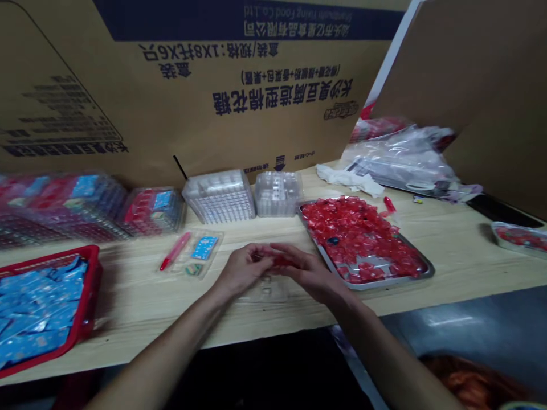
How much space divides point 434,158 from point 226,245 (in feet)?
2.628

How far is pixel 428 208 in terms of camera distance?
0.550m

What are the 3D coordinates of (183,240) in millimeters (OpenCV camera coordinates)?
(-224, 117, 432)

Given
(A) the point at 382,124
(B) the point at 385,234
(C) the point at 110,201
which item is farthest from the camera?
(A) the point at 382,124

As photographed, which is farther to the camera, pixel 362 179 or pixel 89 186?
pixel 362 179

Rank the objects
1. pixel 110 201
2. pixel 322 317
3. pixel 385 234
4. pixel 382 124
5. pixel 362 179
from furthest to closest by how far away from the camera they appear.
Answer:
pixel 382 124
pixel 362 179
pixel 385 234
pixel 110 201
pixel 322 317

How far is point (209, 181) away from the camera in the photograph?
0.432 metres

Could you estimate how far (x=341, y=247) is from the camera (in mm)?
421

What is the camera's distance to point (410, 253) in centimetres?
40.9

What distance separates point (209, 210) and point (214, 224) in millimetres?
62

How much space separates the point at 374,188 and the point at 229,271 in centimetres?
53.9

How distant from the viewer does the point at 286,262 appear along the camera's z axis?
33.8cm

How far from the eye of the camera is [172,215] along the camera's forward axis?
0.436 meters

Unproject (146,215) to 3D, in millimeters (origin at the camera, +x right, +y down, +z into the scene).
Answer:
(-301, 33, 405)

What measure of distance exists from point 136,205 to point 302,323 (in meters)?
0.476

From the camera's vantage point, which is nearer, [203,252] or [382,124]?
[203,252]

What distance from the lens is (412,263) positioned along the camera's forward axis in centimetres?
39.3

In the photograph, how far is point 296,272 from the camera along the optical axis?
28.7cm

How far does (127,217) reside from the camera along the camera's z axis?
0.386 metres

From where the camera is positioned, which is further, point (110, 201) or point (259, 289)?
point (110, 201)

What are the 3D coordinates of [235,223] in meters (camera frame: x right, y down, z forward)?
(-0.106, 0.067, 0.492)

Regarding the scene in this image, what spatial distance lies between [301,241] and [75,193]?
0.501m

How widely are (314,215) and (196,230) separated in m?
0.314
